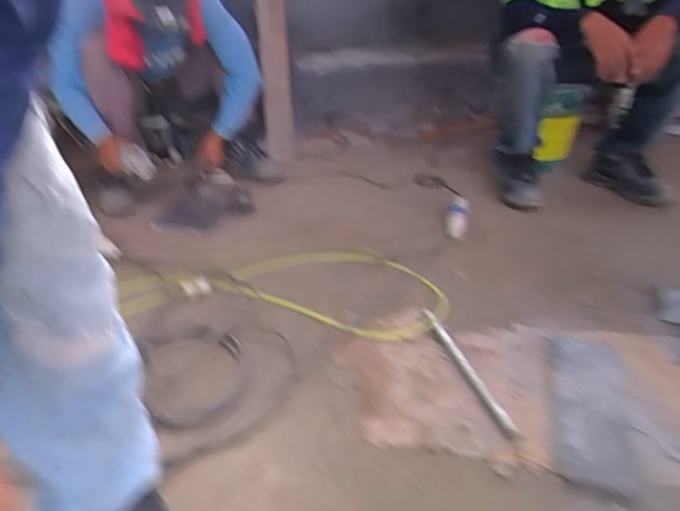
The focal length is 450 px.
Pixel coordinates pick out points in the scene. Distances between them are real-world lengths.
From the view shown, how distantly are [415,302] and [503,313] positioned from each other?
21.1 centimetres

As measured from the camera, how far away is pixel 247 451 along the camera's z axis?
721 mm

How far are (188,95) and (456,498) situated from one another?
1399mm

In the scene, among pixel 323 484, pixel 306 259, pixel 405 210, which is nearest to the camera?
pixel 323 484

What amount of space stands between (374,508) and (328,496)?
0.226 ft

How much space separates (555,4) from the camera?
3.945ft

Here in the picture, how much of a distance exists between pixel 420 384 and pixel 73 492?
1.850 ft

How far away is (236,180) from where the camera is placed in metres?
1.582

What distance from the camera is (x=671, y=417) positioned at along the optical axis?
0.748m

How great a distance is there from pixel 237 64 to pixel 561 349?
1241mm

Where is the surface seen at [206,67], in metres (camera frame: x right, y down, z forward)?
(-0.426, -0.598, 1.429)

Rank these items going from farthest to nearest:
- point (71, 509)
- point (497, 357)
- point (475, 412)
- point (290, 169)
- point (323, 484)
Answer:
point (290, 169)
point (497, 357)
point (475, 412)
point (323, 484)
point (71, 509)

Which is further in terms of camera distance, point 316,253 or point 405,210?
point 405,210

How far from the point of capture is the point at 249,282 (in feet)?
3.602

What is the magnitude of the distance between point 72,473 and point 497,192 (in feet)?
4.536

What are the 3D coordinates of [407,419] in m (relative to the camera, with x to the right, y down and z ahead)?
(0.114, 0.277, 0.758)

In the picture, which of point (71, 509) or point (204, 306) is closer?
point (71, 509)

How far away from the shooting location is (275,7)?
162.9 cm

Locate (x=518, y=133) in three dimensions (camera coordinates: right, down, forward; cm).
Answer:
(50.9, -34.8, 128.3)

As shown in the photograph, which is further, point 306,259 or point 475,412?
point 306,259

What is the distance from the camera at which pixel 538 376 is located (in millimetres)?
826

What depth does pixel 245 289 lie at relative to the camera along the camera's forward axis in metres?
1.056

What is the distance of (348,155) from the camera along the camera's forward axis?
1.804 metres
